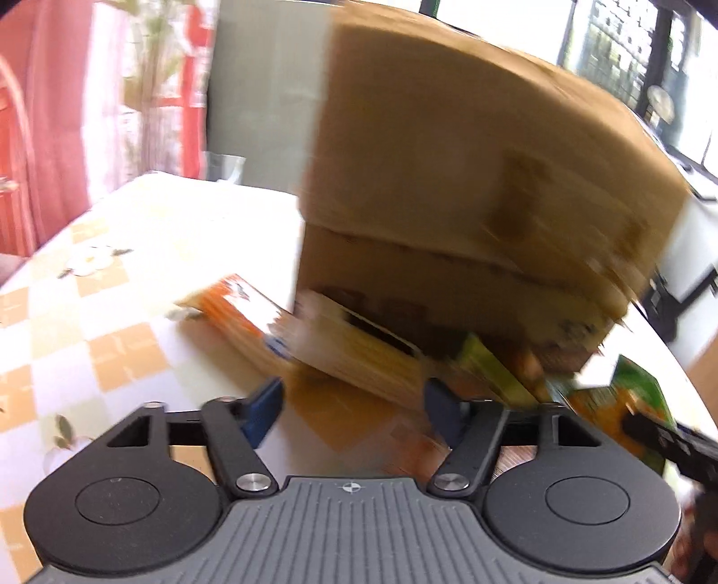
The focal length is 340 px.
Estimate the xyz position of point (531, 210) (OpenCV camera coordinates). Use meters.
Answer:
(0.102, -0.053, 0.167)

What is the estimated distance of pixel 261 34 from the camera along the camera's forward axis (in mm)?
983

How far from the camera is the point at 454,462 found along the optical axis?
6.7 cm

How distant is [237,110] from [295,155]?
1.066 ft

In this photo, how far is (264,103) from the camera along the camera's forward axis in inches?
46.11

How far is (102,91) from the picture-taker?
302 mm

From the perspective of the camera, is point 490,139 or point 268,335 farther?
point 268,335

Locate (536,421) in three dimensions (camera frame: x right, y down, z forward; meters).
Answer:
(0.054, 0.034, 0.083)

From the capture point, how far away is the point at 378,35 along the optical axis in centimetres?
12.0

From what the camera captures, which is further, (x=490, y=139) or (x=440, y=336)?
(x=440, y=336)

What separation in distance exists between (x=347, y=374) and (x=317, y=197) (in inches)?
3.91

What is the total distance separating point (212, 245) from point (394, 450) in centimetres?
26.5

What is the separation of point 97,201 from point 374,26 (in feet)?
1.587

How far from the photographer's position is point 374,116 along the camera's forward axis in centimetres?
14.5

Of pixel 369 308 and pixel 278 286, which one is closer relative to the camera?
pixel 369 308

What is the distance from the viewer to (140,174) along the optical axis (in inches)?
18.97

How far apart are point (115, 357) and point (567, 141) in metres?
0.314

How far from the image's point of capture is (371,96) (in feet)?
0.456

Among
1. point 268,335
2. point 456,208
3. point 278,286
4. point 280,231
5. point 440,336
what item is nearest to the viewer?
point 456,208

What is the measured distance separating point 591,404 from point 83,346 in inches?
14.70

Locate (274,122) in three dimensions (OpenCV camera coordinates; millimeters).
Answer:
(-324, -760, 1231)

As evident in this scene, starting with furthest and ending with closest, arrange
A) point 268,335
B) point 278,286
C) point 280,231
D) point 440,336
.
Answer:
point 280,231
point 278,286
point 440,336
point 268,335

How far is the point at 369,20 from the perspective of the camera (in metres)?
0.117
